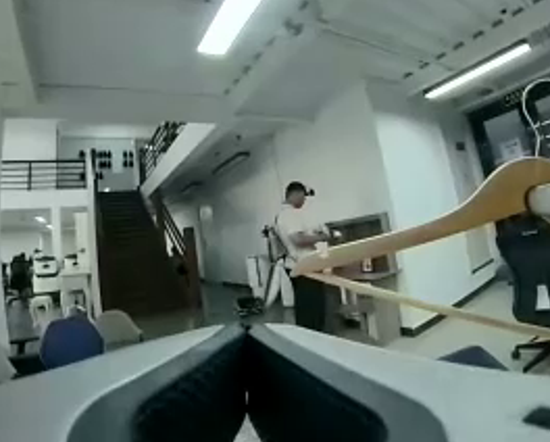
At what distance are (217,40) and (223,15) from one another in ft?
0.715

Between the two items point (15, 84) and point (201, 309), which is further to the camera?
point (201, 309)

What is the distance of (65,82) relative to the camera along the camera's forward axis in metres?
2.332

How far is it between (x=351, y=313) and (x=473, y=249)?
2.003 metres

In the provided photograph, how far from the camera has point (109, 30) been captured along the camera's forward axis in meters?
1.827

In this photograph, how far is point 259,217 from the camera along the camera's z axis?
17.064 feet

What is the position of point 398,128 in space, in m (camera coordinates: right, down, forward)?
(1.442, -1.031, 3.421)

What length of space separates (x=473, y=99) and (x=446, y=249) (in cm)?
238.7

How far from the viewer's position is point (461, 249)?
379.4cm

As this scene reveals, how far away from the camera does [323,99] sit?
3.734m

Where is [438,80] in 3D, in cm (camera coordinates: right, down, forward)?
(194.7, -157.5, 326.2)

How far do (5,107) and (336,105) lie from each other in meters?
3.517

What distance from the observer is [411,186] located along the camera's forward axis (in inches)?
132.90

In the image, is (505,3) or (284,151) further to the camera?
(284,151)

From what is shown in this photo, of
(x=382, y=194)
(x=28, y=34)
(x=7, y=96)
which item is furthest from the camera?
(x=382, y=194)

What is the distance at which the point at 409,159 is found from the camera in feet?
11.254

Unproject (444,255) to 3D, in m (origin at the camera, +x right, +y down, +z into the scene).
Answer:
(1.994, 0.438, 3.556)

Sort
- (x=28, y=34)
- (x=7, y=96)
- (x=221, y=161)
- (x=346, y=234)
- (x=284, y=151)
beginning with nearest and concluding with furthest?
(x=28, y=34)
(x=7, y=96)
(x=346, y=234)
(x=284, y=151)
(x=221, y=161)

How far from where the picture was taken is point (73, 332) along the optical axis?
1896 mm

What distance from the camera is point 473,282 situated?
3889mm

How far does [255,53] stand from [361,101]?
136.3 cm

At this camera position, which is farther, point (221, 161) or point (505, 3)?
point (221, 161)

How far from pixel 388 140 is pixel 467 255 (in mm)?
1949
